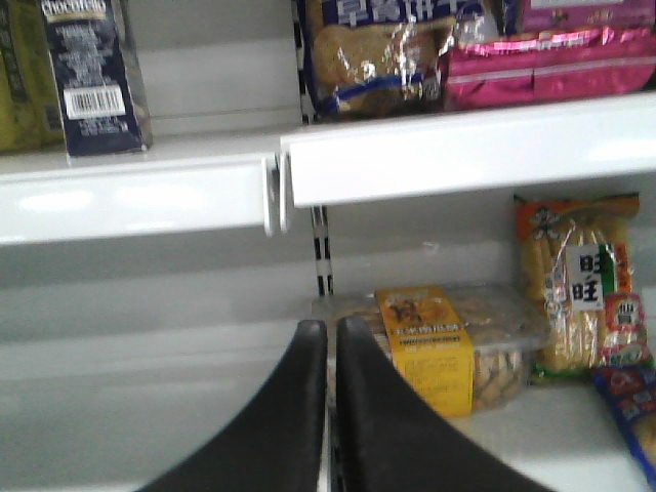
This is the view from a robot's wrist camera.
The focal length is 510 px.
The snack bag near <584, 282> has a depth from the camera of 53 centimeters.
From the viewpoint of this photo, point <395, 380> is 9 centimeters away.
Relative to the camera, point <45, 371> sits at a depth of 64 centimeters.
The estimated depth of point <265, 201> from the camera is 22 centimeters.
